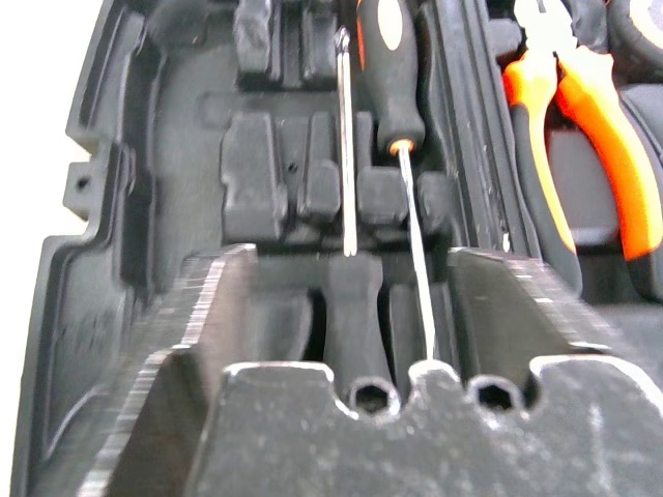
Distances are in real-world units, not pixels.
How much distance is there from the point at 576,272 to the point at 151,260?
0.149 m

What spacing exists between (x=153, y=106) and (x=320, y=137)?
0.076 meters

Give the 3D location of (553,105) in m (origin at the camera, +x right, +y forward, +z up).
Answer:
(0.094, 0.170, 0.059)

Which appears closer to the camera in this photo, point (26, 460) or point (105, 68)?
point (26, 460)

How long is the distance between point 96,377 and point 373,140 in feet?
0.412

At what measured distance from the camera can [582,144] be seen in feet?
0.539

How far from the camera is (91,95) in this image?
152 millimetres

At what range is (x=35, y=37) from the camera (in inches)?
7.60

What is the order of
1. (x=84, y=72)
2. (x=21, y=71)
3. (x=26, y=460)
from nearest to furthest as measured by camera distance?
(x=26, y=460) < (x=84, y=72) < (x=21, y=71)

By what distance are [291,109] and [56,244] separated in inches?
4.06

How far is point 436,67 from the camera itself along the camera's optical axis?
167 millimetres

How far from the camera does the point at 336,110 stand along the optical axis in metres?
0.175

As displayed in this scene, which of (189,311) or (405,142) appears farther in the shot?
(405,142)

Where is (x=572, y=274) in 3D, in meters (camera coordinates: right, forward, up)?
(0.082, 0.137, -0.009)

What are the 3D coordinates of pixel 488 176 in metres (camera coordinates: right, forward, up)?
(0.057, 0.146, 0.025)

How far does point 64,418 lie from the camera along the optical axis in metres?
0.117

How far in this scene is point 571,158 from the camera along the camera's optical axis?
16.1 centimetres

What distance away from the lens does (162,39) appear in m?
0.182

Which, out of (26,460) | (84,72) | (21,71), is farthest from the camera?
(21,71)

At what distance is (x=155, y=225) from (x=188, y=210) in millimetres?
13

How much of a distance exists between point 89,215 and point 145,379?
0.307ft

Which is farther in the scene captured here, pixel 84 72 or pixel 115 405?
pixel 84 72

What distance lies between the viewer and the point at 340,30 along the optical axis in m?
0.181
